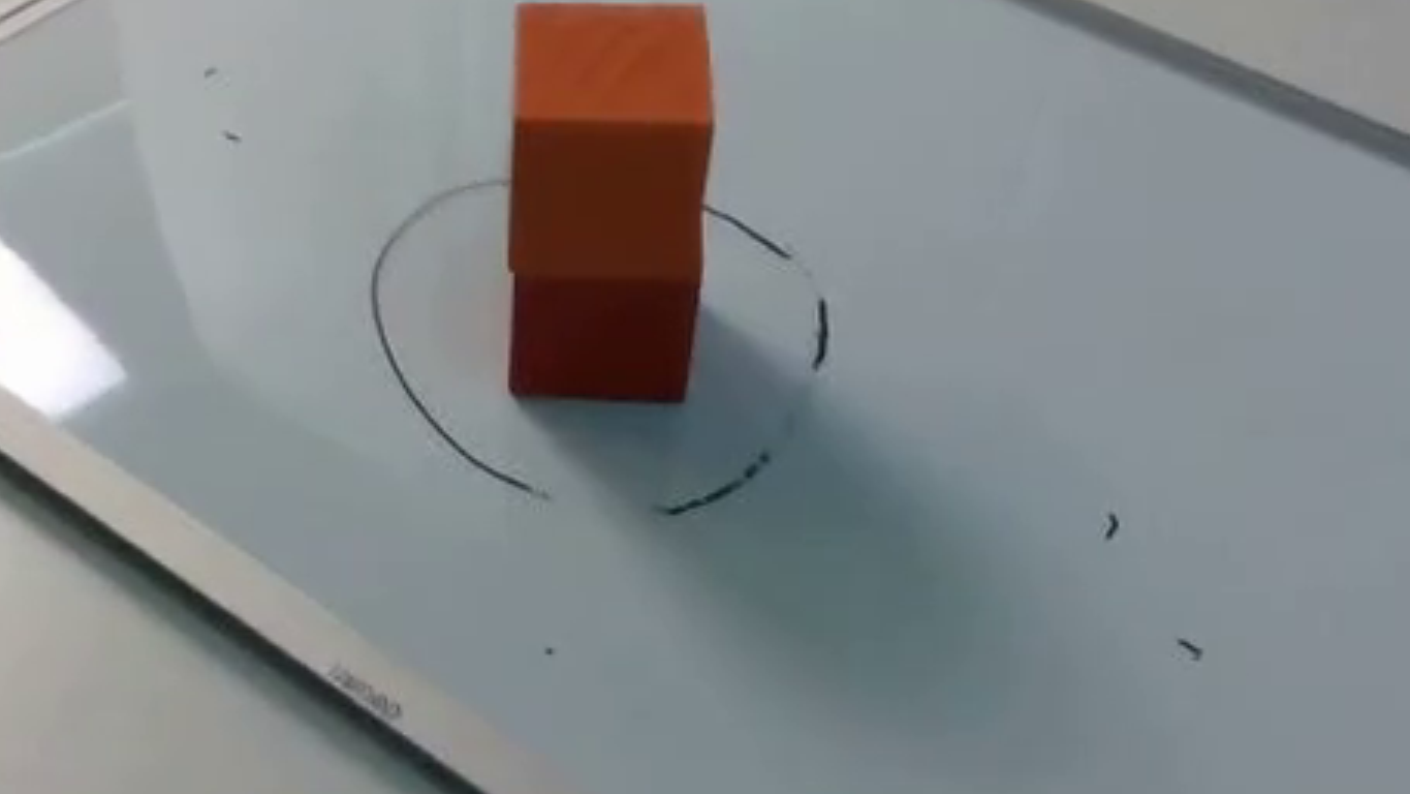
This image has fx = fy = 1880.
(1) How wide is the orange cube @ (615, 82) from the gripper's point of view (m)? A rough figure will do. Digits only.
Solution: 0.05
